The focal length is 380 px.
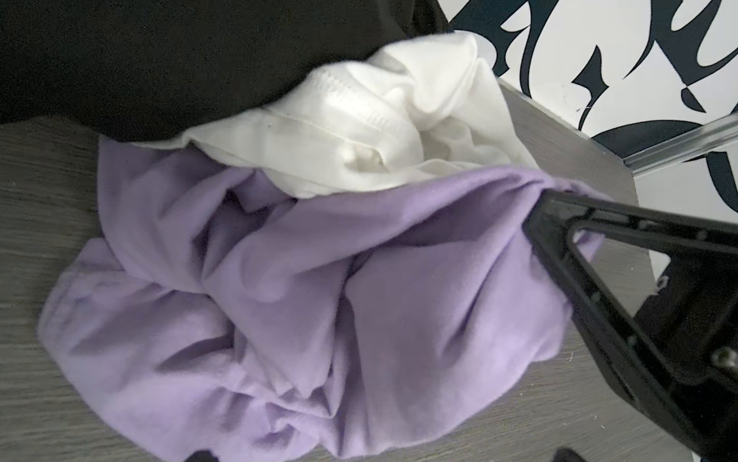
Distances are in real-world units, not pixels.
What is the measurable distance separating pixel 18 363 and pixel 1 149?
0.09m

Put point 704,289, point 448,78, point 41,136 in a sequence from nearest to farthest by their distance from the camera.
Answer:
1. point 704,289
2. point 448,78
3. point 41,136

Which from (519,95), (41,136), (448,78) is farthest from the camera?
(519,95)

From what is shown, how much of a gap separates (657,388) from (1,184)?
0.855 ft

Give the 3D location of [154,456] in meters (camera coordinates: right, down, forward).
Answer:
(-0.101, 0.099, 0.171)

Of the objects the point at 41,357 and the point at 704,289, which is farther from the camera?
the point at 41,357

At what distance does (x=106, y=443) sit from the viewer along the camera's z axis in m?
0.17

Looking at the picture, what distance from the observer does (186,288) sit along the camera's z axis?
0.18 metres

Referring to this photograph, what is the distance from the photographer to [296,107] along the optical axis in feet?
0.46

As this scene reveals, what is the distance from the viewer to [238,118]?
0.488ft

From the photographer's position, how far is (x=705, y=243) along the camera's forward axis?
0.11 metres

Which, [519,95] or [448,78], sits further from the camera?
[519,95]

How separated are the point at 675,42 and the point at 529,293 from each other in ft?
1.89

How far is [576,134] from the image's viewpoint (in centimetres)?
60.7

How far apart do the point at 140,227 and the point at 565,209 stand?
174mm

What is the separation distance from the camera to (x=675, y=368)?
0.345ft

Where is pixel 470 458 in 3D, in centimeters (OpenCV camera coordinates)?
(8.3, 17.4, 29.4)

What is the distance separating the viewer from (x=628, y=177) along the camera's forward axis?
72.0 cm

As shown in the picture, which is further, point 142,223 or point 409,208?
point 142,223

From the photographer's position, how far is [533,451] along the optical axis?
0.34 m

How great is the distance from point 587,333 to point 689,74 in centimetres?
63.6

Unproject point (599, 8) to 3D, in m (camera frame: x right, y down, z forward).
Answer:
(0.267, -0.239, 0.454)

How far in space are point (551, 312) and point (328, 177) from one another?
0.290 ft
